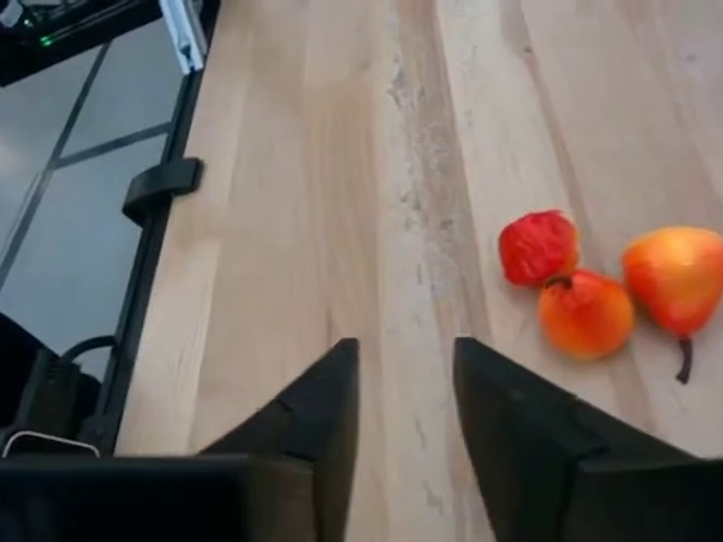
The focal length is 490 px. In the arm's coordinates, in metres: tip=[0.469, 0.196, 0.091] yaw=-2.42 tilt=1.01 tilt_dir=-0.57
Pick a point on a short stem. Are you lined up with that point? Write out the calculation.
Short stem: at (686, 359)
Spot straight below the gripper: (484, 448)
Gap right in the image ≈ 0.072 m
Gap up in the image ≈ 0.022 m
Image right, in the arm's axes = (cos(yaw), sin(yaw)) = (cos(-2.42), sin(-2.42)) = (-0.751, -0.661)
Image up, in the arm's axes = (-sin(yaw), cos(yaw)) = (0.661, -0.751)
Move = gap right · image right + gap up · image up = 0.072 · (-0.751, -0.661) + 0.022 · (0.661, -0.751) = (-0.040, -0.064) m
New position = tip + move = (0.469, 0.196) + (-0.040, -0.064) = (0.429, 0.132) m
Length of the move = √((-0.040)² + (-0.064)²) = 0.075 m
Lined up (within 0.02 m)? 0.075 ≥ 0.02, so no
